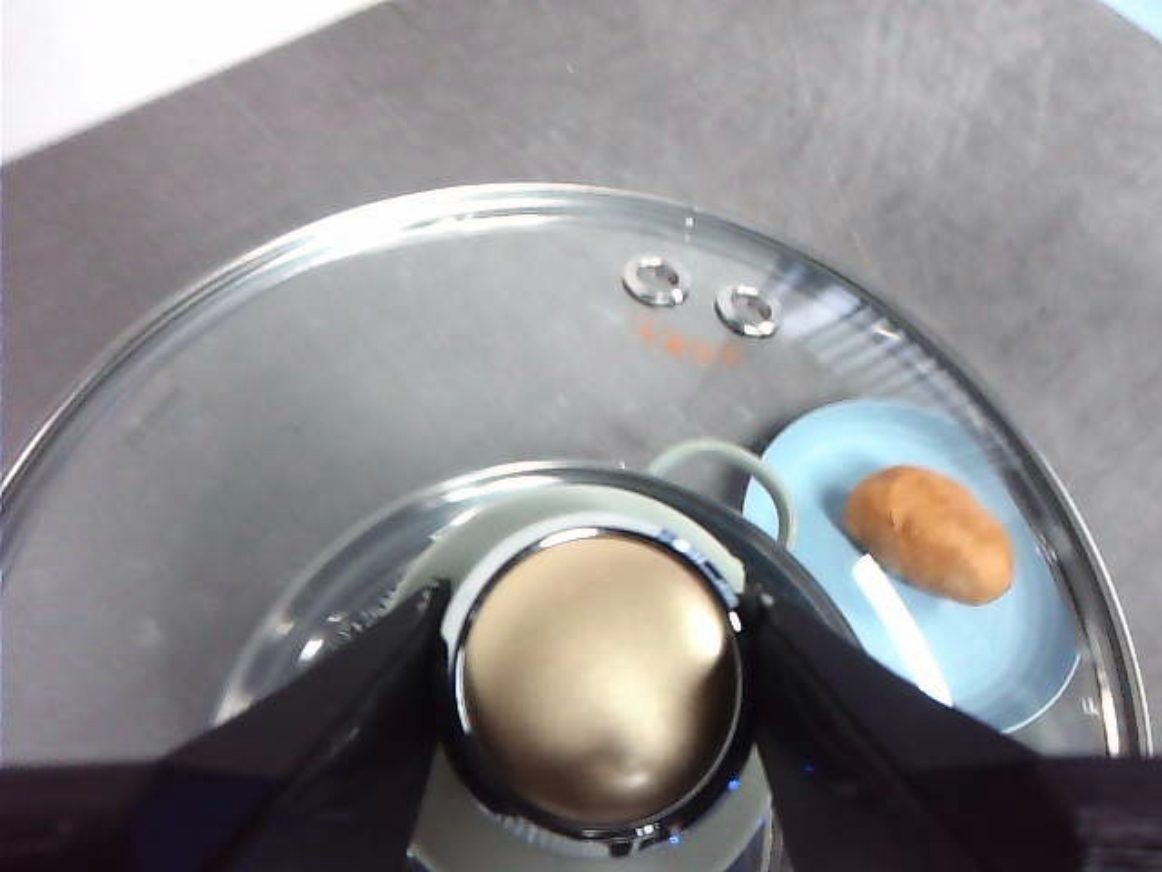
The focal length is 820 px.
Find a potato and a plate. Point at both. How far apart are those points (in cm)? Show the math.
Potato: at (917, 518), depth ≈ 44.1 cm
Plate: at (999, 662), depth ≈ 45.9 cm
Offset across the image ≈ 9.6 cm
Depth offset = 45.9 - 44.1 = 1.8 cm
Total distance = sqrt(offset across the image^2 + depth offset^2) = sqrt(9.6^2 + 1.8^2) = 9.8 cm
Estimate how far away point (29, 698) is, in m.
0.396
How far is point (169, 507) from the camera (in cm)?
45.1
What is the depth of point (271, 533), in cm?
44.8
